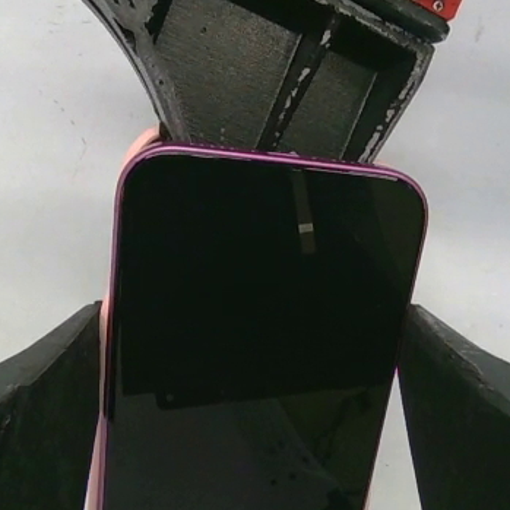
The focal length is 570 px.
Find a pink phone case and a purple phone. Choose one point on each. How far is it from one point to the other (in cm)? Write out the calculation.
Pink phone case: pixel (161, 149), depth ~ 12.1 cm
Purple phone: pixel (265, 268), depth ~ 13.1 cm
Gap across the image ~ 3.4 cm
Depth gap = 13.1 - 12.1 = 1.0 cm
Straight-line distance = sqrt(gap across the image**2 + depth gap**2) = sqrt(3.4**2 + 1.0**2) = 3.5 cm
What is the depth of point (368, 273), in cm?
13.6
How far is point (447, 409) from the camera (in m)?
0.108
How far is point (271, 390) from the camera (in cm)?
13.7
